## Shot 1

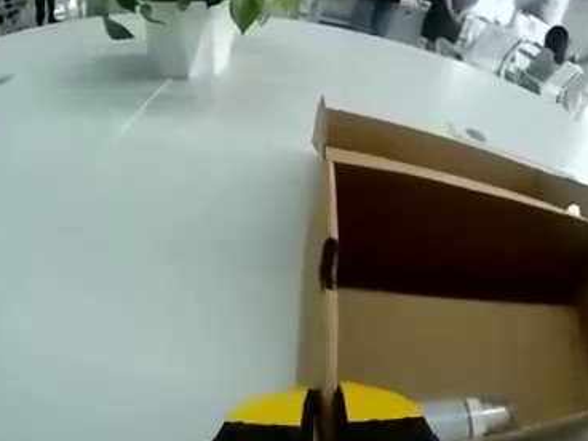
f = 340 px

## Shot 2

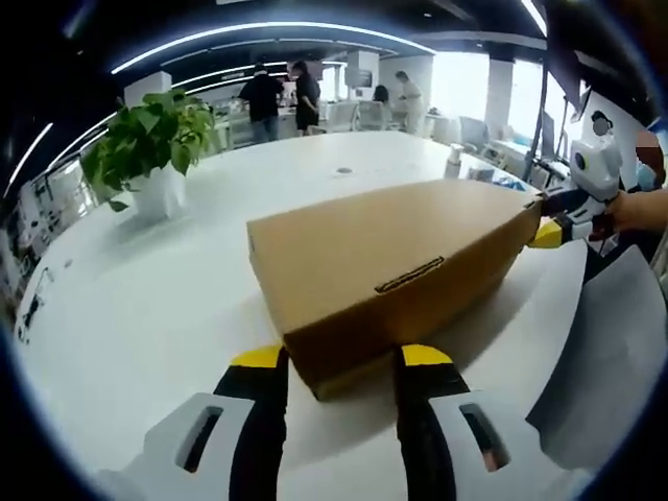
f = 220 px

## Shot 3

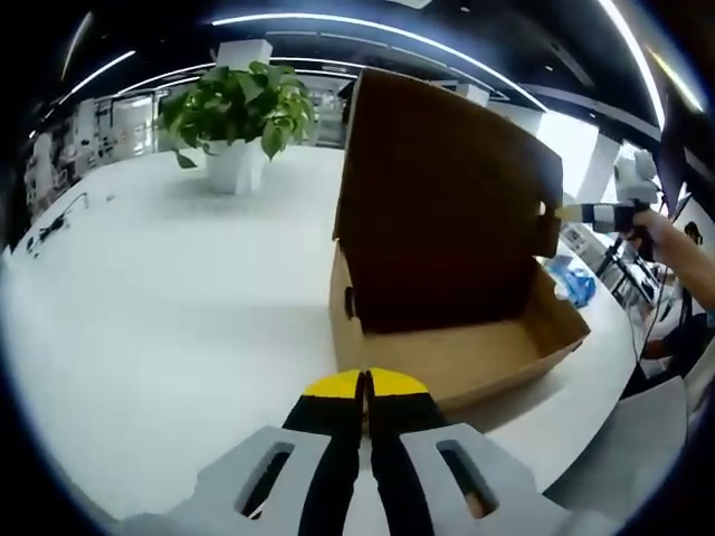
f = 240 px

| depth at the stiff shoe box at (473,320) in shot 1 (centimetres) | 23.0 |
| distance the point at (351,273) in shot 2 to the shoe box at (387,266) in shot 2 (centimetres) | 1.8 |
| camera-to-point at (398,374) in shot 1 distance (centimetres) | 19.2 |
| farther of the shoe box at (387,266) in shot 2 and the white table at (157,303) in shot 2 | white table |
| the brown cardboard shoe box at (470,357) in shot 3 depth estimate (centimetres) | 24.2 |
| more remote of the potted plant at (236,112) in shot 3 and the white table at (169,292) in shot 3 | potted plant |
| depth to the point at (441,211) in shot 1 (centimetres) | 20.6 |
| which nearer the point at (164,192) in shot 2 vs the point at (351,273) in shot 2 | point at (351,273) in shot 2 |
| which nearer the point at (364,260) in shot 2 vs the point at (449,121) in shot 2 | point at (364,260) in shot 2 |
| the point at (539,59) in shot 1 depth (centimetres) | 211.4 |
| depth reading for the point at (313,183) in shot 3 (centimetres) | 57.2 |
